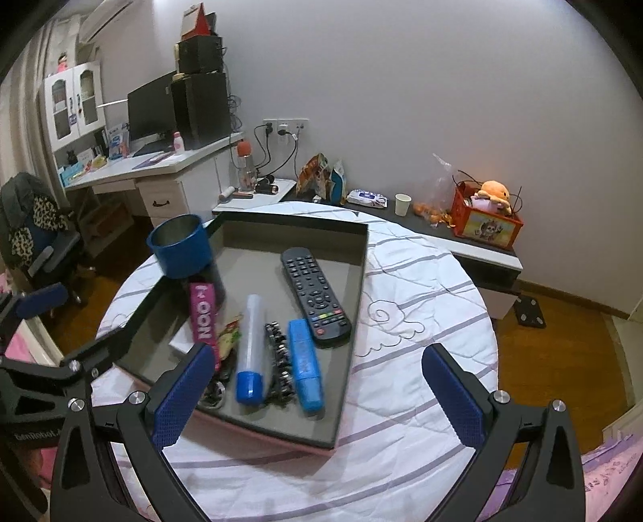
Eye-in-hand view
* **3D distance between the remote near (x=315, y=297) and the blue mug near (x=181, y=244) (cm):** 14.9
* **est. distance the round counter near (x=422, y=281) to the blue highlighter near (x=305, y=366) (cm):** 20.6
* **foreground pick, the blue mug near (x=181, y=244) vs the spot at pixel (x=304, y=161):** blue mug near (x=181, y=244)
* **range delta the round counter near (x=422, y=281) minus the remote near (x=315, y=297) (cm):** 5.2
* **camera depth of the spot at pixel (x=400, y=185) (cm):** 110.8
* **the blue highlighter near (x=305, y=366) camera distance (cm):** 20.7
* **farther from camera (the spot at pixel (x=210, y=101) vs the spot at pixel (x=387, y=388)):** spot at pixel (x=210, y=101)
